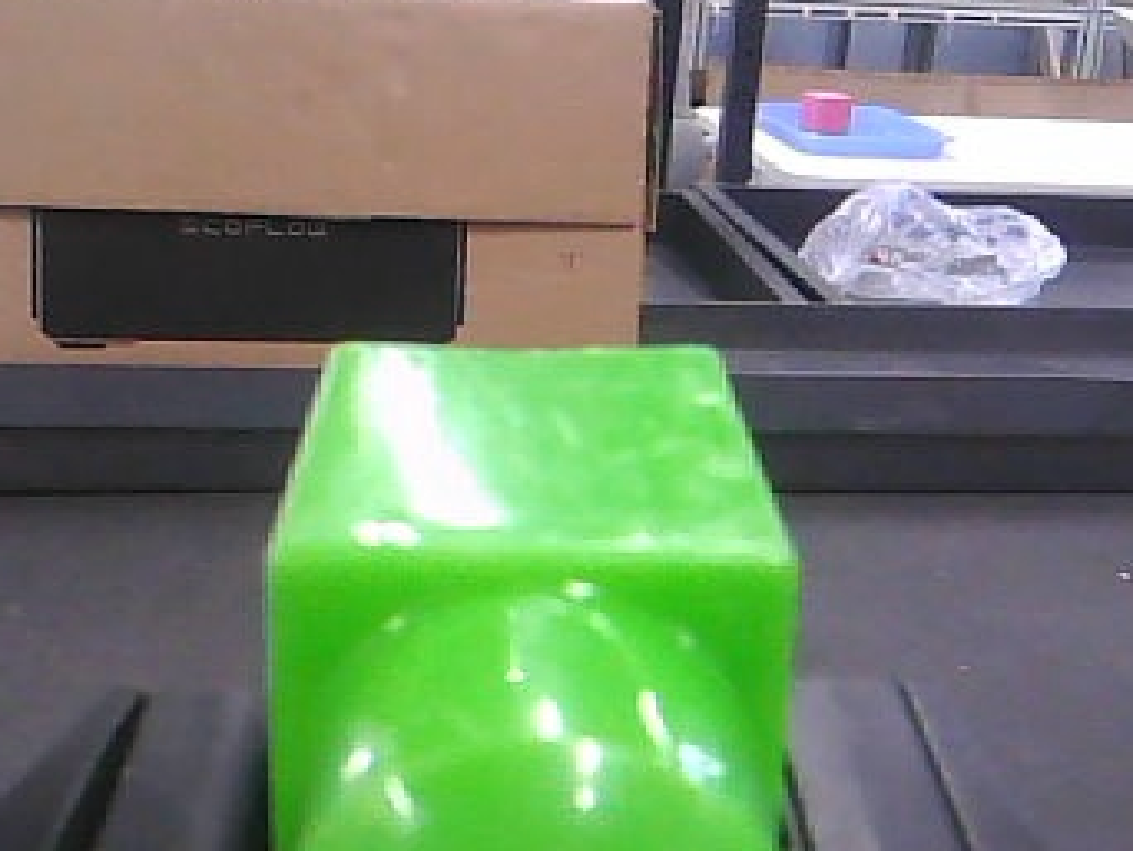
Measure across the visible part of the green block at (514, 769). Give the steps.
Physical span ≈ 2.9 cm
Edges: (269, 769), (786, 769)
Span in the image = 786 − 269 = 517 px
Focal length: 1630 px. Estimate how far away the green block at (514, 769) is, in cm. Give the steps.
Distance from the camera = focal length × physical span / span in the image = 1630 × 2.9 / 517 = 9.1 cm
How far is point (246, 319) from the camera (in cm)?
90.2
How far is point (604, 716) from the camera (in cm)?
8.6
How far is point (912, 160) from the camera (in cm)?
211.0
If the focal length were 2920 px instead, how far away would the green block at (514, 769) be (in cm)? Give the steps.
Distance from the camera = focal length × physical span / span in the image = 2920 × 2.9 / 517 = 16.4 cm
